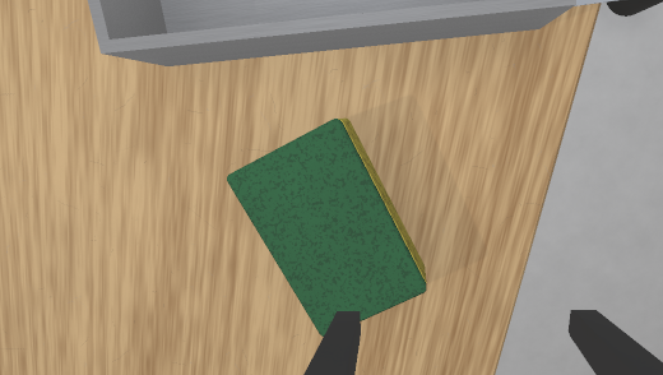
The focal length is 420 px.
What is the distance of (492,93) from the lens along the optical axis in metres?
0.240

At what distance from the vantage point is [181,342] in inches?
12.17

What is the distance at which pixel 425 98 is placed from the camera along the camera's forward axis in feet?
0.816

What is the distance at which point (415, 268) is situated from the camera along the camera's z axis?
0.754 feet

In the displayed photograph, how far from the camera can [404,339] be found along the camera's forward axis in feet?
0.912

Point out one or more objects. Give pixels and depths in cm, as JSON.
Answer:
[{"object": "sponge", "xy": [330, 225], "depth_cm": 23.5}]

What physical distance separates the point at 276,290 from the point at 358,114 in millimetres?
130

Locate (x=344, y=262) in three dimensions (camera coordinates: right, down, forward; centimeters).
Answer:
(0.9, 4.3, 23.7)

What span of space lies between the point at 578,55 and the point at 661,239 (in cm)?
83.2

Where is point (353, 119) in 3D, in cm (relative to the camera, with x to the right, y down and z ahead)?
(1.5, -4.1, 25.9)

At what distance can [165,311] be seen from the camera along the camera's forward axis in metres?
0.307

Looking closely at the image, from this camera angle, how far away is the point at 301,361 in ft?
0.968

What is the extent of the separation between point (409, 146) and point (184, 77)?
0.142 metres

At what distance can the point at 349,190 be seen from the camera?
22.9 centimetres
